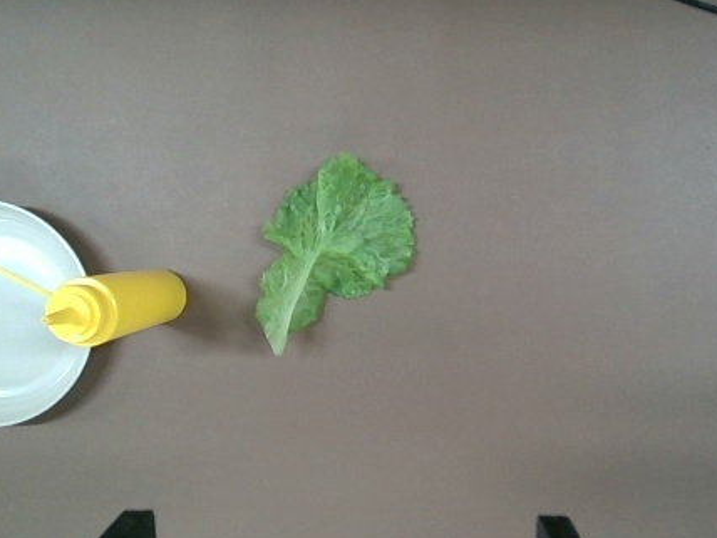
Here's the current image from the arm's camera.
Measured from the camera, the spot at pixel (439, 359) is 562 millimeters away.
From the lens, the spot at pixel (642, 364) is about 545 millimeters away.
Between the spot at pixel (439, 359) and the spot at pixel (655, 423), the distance is 197 millimeters.
Looking through the camera, the spot at pixel (515, 7) is about 547 millimeters away.
The spot at pixel (61, 372) is at a depth of 582 millimeters.
The camera is separated from the spot at pixel (655, 423) by 545 millimeters.
